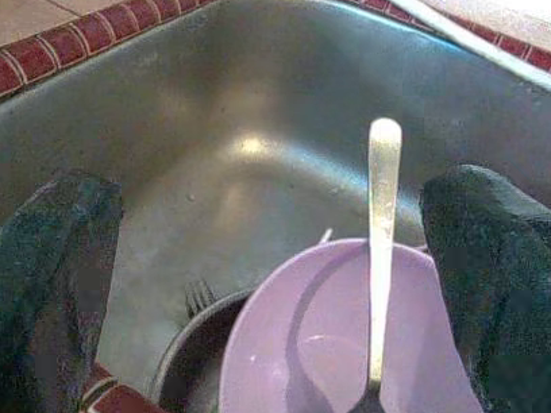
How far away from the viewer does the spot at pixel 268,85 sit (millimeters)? 389
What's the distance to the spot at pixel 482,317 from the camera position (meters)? 0.084
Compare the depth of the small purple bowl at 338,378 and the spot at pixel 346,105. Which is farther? spot at pixel 346,105
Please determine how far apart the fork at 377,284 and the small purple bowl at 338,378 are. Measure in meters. 0.053
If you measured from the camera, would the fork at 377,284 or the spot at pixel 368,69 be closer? fork at 377,284
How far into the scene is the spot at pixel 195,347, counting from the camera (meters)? 0.287
